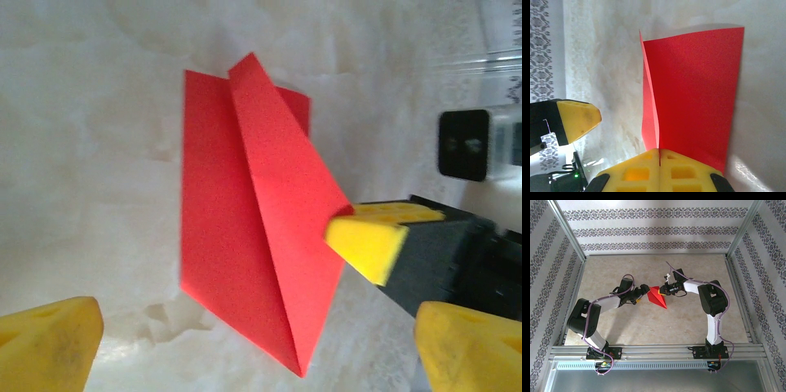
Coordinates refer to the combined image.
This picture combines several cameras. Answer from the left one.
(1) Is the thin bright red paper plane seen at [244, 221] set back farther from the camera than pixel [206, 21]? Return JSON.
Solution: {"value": true}
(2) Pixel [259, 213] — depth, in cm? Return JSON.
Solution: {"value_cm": 18.2}
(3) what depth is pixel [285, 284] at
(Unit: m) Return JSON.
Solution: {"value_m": 0.188}
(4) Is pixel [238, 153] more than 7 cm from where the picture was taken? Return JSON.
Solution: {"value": true}
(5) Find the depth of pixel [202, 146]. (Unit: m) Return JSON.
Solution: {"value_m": 0.149}
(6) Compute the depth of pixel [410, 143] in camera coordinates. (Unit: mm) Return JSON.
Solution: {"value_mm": 363}
